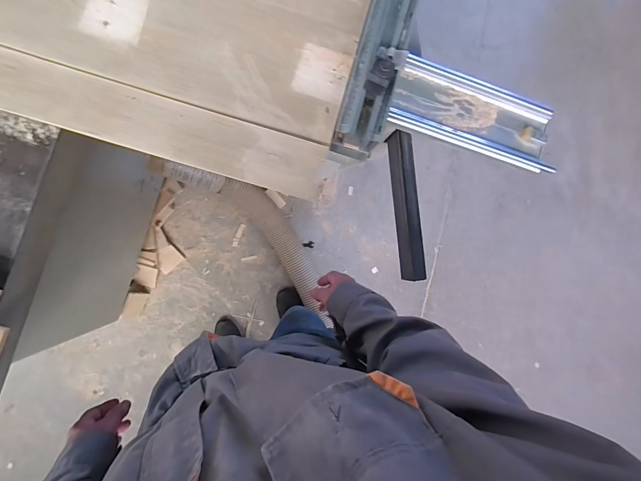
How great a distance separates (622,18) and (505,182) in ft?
3.27

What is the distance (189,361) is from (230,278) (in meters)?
0.85

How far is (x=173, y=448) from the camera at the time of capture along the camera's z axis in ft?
0.89

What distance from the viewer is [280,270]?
1.31 m

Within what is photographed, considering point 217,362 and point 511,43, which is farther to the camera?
point 511,43

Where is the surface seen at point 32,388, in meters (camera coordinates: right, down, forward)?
(-1.035, 0.531, 1.191)

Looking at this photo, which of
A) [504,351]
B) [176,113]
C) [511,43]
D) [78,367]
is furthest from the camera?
[511,43]

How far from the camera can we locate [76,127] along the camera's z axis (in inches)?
20.30

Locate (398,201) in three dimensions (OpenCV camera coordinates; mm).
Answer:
(232, -117, 989)

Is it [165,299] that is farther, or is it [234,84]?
[165,299]

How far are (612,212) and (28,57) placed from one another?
6.840ft

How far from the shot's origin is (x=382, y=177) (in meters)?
1.37

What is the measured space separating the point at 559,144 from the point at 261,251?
1.41m

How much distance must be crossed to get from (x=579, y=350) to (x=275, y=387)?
179.2 cm

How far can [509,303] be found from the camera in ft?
4.84

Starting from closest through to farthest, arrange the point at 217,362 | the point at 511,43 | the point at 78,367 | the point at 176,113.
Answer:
the point at 217,362, the point at 176,113, the point at 78,367, the point at 511,43

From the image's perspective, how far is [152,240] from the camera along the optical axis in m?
1.25

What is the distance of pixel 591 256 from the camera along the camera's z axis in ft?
5.02

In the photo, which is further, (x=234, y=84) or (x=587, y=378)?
(x=587, y=378)

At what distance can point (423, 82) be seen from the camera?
70.8 cm

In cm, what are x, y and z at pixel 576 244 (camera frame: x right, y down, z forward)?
(116.2, 1.9, 150.6)

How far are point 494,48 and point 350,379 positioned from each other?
1945mm

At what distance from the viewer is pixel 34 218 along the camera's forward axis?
523 mm
